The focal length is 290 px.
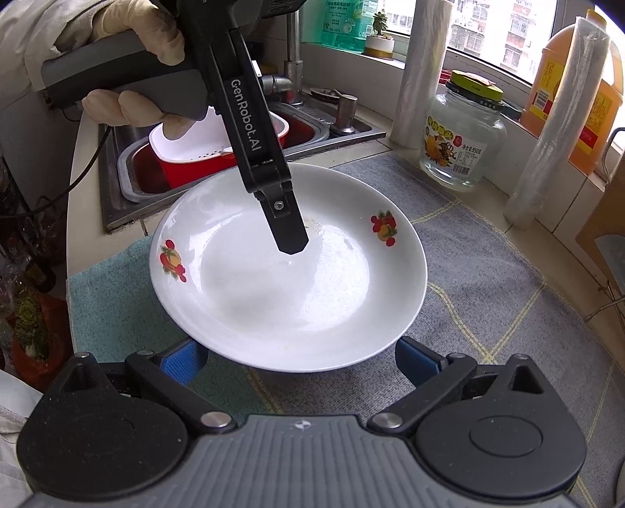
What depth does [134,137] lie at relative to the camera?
0.46m

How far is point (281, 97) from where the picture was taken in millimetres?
499

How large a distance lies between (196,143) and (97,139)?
0.22 metres

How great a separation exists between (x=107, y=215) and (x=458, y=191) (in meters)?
0.44

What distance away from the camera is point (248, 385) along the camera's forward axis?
0.575 feet

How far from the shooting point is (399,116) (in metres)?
0.38

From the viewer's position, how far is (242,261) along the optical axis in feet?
0.60

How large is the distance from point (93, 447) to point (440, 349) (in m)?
0.22

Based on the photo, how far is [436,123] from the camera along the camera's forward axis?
11.84 inches

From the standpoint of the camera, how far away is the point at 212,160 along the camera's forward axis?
1.085 feet

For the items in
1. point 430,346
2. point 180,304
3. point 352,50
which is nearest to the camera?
point 180,304

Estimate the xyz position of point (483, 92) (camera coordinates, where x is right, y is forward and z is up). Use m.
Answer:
(0.210, 0.243, 0.203)

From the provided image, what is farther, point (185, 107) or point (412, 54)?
point (412, 54)

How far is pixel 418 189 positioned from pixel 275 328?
0.880ft

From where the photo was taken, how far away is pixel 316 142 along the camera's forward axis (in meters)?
0.39

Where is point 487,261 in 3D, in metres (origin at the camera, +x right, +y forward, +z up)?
(0.188, 0.252, 0.006)

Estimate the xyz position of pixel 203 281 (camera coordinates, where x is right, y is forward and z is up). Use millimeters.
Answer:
(-59, 168, -8)

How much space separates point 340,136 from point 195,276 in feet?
1.17

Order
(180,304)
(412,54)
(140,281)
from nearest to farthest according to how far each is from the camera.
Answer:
(180,304)
(140,281)
(412,54)

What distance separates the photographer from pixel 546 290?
0.24 m

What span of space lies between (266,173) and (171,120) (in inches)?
3.64

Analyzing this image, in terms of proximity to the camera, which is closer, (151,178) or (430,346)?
(430,346)

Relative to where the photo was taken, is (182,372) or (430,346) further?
(430,346)
